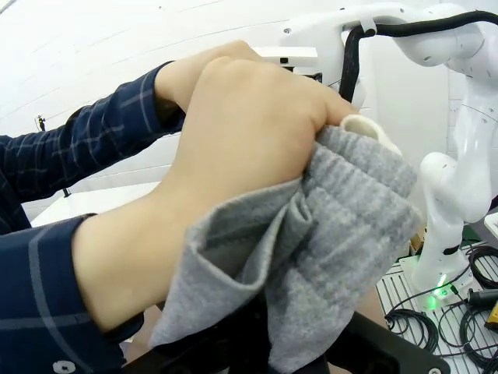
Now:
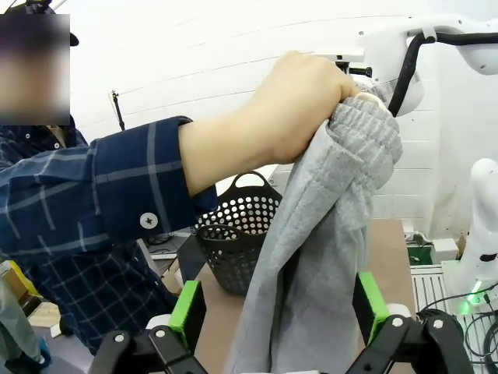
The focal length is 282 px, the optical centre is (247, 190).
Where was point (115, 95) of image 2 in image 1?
[42, 120]
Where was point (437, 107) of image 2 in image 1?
[373, 104]
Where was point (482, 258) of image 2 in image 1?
[445, 252]
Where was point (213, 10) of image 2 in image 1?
[138, 23]
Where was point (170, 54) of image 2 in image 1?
[95, 73]
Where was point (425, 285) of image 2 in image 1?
[386, 286]
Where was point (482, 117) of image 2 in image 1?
[420, 108]
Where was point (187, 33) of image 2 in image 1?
[112, 50]
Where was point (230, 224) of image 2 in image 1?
hidden
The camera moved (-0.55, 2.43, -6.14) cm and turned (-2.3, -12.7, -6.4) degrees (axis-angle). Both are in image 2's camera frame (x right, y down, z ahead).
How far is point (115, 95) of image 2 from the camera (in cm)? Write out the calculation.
In image 1: (42, 120)
Lens distortion: too large to triangulate
Depth by eye ≈ 165.0 cm
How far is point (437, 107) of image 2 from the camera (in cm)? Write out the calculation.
In image 1: (373, 104)
Lens distortion: too large to triangulate
Depth by eye ≈ 131.2 cm
